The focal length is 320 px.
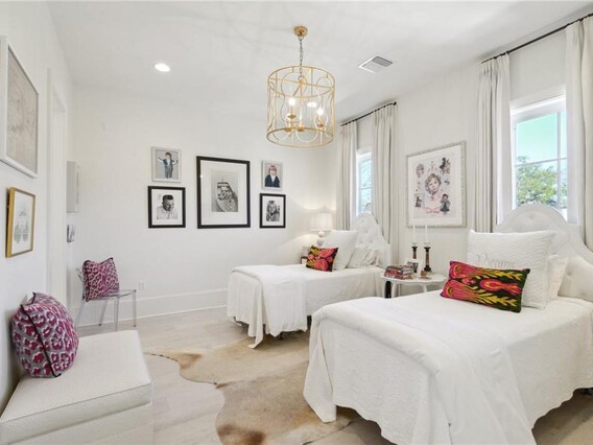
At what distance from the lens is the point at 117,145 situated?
160 inches

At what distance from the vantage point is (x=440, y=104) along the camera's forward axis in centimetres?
351

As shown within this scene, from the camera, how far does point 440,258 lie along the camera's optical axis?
353cm

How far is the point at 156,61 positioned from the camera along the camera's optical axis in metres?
3.22

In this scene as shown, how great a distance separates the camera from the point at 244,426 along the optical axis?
192cm

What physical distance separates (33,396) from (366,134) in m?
4.33

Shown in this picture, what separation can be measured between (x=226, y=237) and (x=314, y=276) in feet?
5.88

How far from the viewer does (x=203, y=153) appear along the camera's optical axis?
14.9ft

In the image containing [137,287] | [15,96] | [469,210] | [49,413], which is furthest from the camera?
[137,287]

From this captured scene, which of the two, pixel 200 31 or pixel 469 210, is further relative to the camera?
pixel 469 210

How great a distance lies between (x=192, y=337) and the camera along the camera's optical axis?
344 centimetres

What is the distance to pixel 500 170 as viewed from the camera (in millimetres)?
2921

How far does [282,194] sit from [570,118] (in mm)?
3606

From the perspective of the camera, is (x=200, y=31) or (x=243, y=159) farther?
(x=243, y=159)

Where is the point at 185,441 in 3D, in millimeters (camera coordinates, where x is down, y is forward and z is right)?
(1209, 1819, -612)

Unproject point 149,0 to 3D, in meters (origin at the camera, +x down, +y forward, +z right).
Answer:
(-1.56, 2.32, -1.02)

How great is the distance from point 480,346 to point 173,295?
3.81 metres

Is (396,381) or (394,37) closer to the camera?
(396,381)

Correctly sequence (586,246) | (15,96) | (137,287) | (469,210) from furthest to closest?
(137,287)
(469,210)
(586,246)
(15,96)

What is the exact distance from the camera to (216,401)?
2.20m

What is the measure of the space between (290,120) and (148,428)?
210 centimetres

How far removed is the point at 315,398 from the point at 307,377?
0.13 m

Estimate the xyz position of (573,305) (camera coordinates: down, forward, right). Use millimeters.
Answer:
(549, 2084, 1837)
